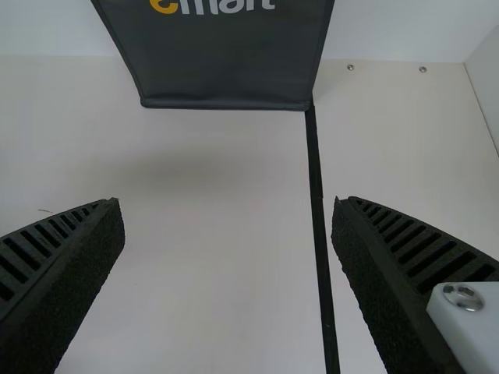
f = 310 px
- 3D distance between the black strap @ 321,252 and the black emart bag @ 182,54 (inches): 13.7
